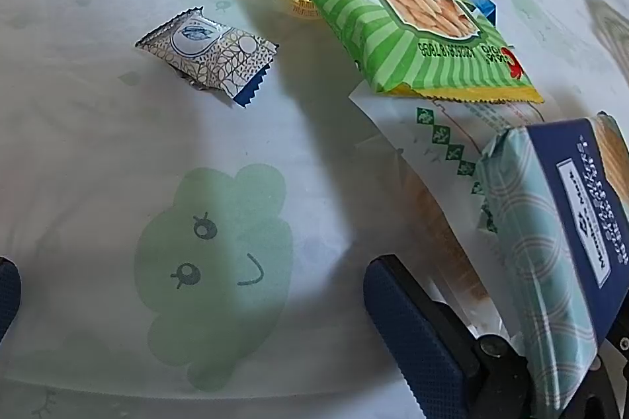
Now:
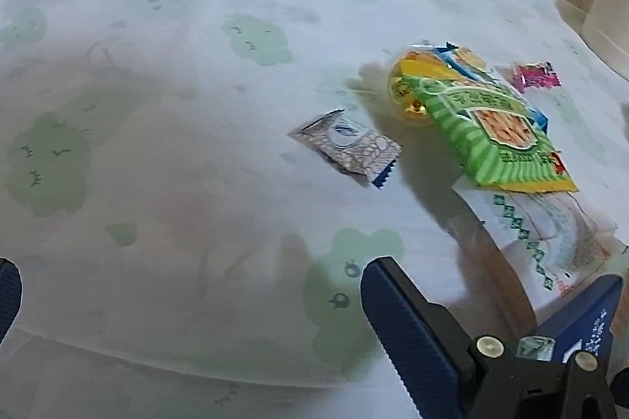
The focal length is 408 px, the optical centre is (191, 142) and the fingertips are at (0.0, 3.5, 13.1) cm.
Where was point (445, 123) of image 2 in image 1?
[328, 4]
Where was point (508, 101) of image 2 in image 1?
out of view
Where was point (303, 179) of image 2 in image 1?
[147, 105]
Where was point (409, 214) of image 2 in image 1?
[294, 140]
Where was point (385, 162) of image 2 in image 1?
[254, 69]
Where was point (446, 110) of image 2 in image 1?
out of view
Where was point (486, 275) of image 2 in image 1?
[416, 223]
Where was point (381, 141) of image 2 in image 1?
[247, 41]
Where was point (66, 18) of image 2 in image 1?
out of view
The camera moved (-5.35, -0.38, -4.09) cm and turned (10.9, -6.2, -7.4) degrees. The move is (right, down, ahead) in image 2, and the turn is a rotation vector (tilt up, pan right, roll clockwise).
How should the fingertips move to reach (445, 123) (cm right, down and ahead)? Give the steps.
In image 1: (328, 4)
Lens distortion: too large to triangulate
Depth by eye ≈ 15.6 cm
Right of the camera ≈ 11.3 cm
Down from the camera ≈ -0.8 cm
From the fingertips = (right, down, depth) - fingertips = (11.3, -0.8, 15.6) - (0.0, 3.5, 13.1) = (11.3, -4.3, 2.5) cm
Between the fingers? no
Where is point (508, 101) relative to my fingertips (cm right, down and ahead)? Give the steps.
In image 1: out of view, so can't triangulate
Depth by eye ≈ 17.3 cm
Right of the camera ≈ 17.4 cm
Down from the camera ≈ -2.2 cm
From the fingertips = (right, down, depth) - fingertips = (17.4, -2.2, 17.3) - (0.0, 3.5, 13.1) = (17.4, -5.7, 4.2) cm
Between the fingers? no
